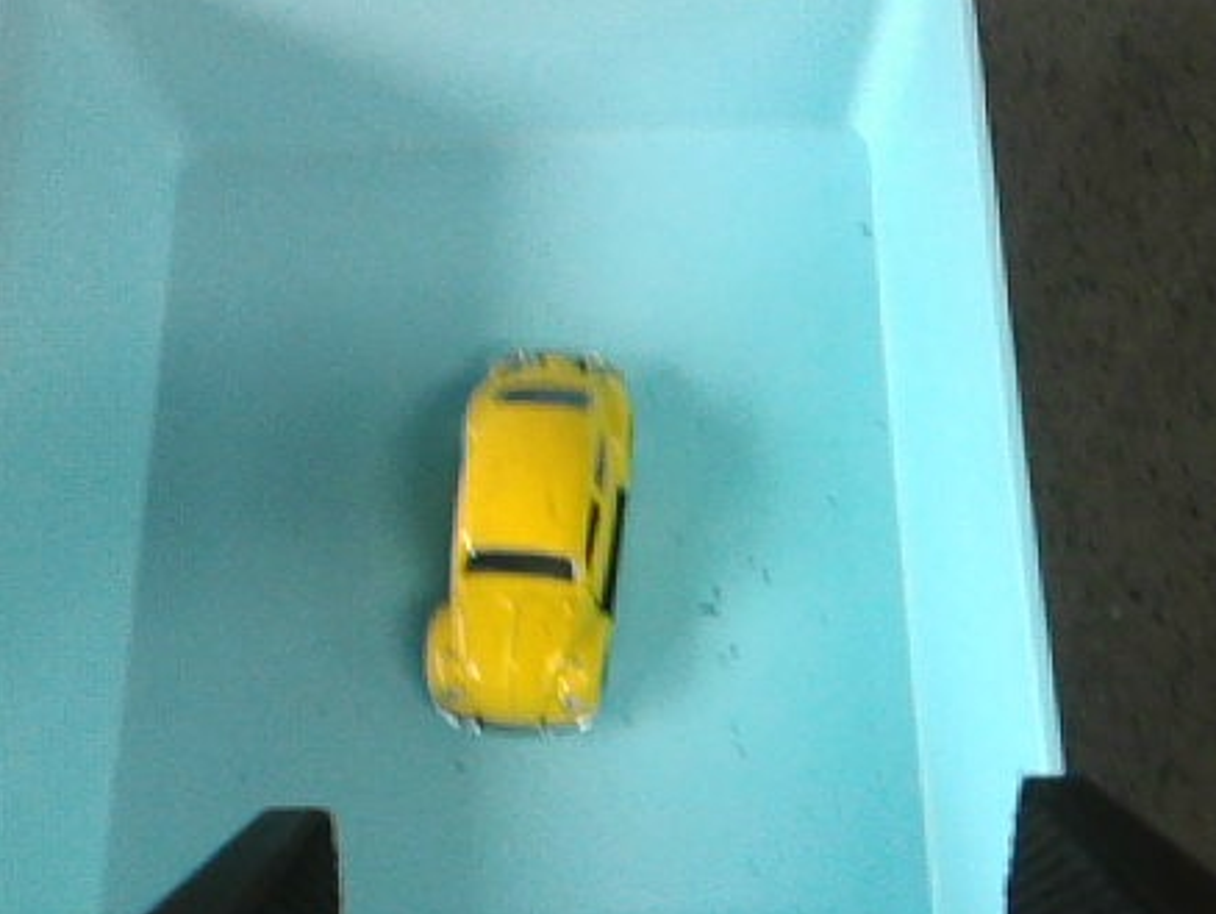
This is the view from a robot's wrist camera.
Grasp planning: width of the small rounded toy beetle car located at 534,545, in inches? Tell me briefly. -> The small rounded toy beetle car located at 534,545 is approximately 1.7in in width.
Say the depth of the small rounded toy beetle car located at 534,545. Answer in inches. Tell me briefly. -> The camera is separated from the small rounded toy beetle car located at 534,545 by 13.5in.
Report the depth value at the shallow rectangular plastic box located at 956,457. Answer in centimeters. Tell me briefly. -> The shallow rectangular plastic box located at 956,457 has a depth from the camera of 33.8cm.
